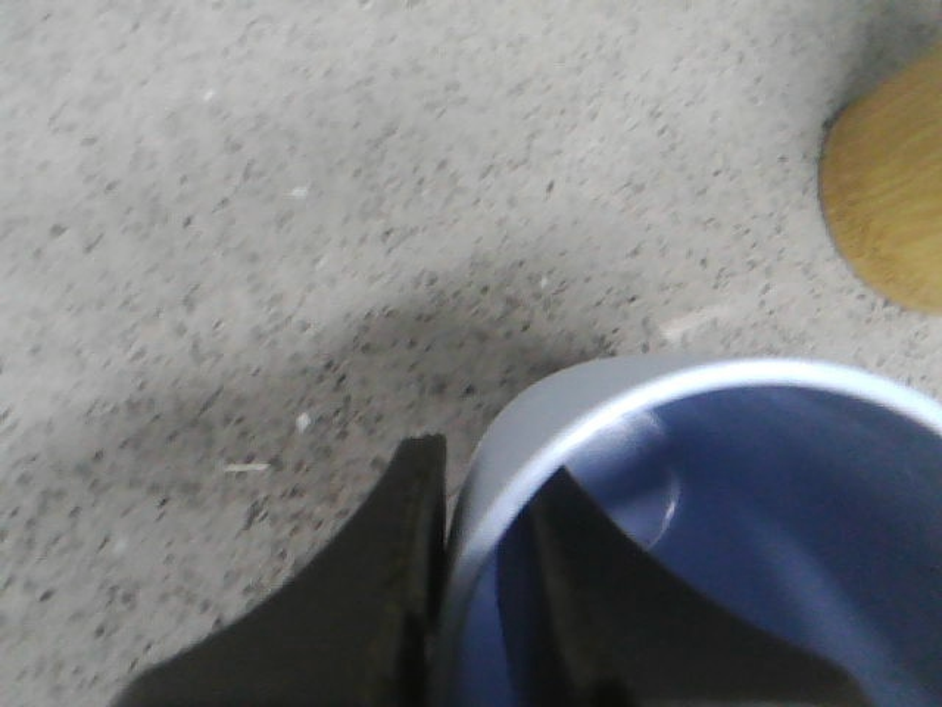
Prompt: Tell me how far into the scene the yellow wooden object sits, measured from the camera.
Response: ~212 mm.

